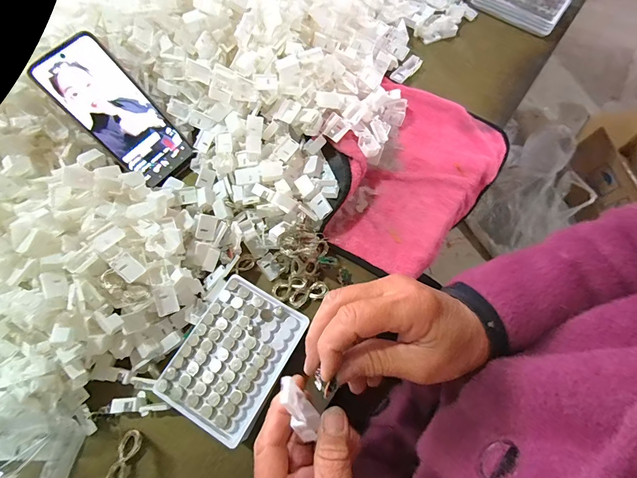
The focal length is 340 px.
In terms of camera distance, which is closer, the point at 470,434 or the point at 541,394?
the point at 541,394

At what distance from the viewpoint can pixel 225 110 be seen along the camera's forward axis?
1.321 feet

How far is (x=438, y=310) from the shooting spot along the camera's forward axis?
0.733ft

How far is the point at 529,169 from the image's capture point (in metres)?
1.007

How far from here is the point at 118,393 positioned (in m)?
0.330

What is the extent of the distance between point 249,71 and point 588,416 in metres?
0.417

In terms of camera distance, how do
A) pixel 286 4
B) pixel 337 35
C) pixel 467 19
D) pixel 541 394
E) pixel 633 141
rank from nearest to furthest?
pixel 541 394, pixel 286 4, pixel 337 35, pixel 467 19, pixel 633 141

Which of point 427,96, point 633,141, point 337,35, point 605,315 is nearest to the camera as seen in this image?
point 605,315

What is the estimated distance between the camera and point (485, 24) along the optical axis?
533 millimetres

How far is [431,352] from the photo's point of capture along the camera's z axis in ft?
0.748

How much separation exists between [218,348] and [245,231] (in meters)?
0.133

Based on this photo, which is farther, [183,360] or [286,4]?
[286,4]

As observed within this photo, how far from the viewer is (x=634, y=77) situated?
4.668 ft

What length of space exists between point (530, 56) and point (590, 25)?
5.042 feet

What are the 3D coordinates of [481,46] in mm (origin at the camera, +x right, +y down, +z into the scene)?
(248, -292, 513)

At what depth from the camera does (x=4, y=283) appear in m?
0.292

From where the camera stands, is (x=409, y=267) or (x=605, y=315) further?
(x=409, y=267)

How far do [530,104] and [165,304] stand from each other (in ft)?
5.274

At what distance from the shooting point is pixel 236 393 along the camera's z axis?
313 millimetres

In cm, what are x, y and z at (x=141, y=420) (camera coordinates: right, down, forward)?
(-17.5, 18.0, 33.4)

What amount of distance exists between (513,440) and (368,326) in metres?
0.112

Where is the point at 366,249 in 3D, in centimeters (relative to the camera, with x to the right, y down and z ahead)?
(5.6, 1.3, 39.5)

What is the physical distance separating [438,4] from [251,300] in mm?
539
